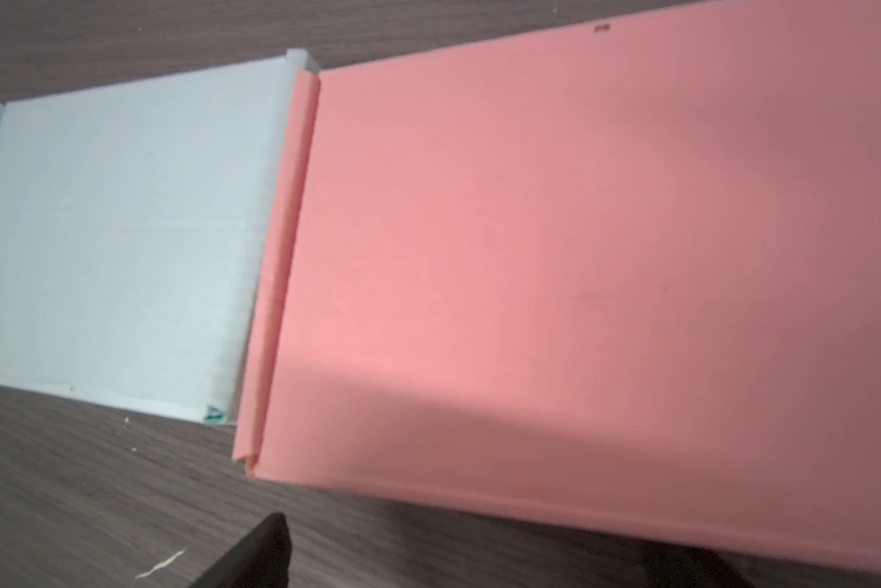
To grab the pale blue box @ 113,230, do I steer left or right? Reply in plain English. -> I'd say left.
From the wrist camera, does the pink box @ 624,242 show up left or right of the gripper? Reply in plain English. -> That's right.
For the hand to aim right at the pink box @ 624,242, up or down according to its camera? Reply in plain English. -> Up, in the camera frame.
Along the gripper's forward direction, how far do the fingertips have left to the pink box @ 624,242? Report lengths in centimetres. Reply in plain English. -> The pink box @ 624,242: 1.5 cm.
